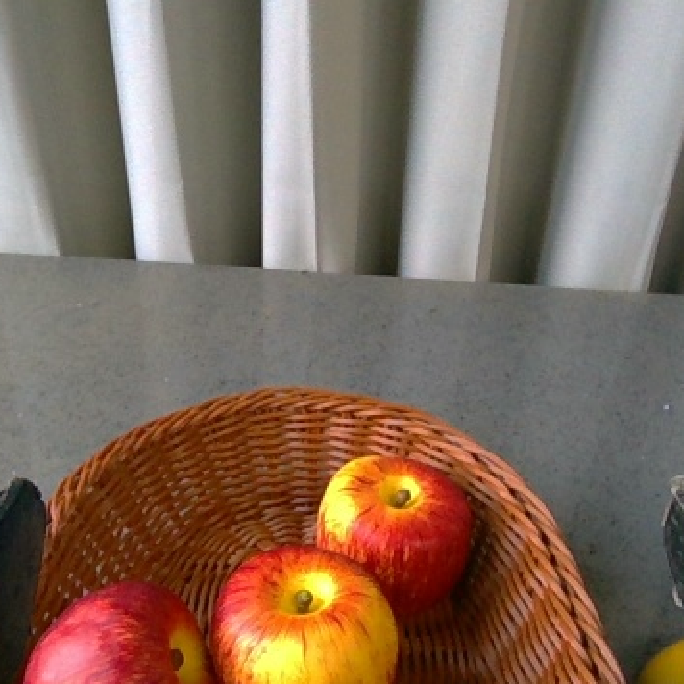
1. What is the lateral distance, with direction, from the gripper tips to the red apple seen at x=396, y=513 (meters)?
Around 0.044 m to the right.
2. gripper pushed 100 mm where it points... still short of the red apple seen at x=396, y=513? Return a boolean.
true
